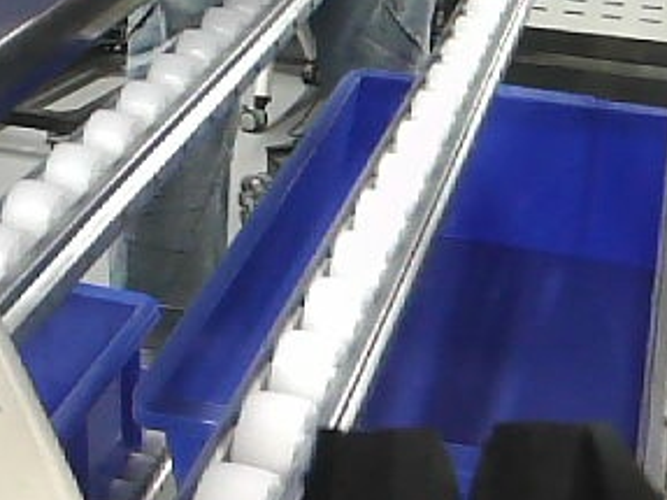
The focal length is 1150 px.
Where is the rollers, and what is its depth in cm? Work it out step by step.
Position in the image: (268, 431)
Edge pixels: (263, 465), (283, 393)
Span in the image = √((283 − 263)² + (465 − 393)²) = 75 px
True span ≈ 2.7 cm
Distance from the camera = focal length × true span / span in the image = 1150 × 2.7 / 75 = 41.4 cm
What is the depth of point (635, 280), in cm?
110.8
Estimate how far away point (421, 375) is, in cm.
108.3
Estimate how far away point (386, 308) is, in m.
0.456
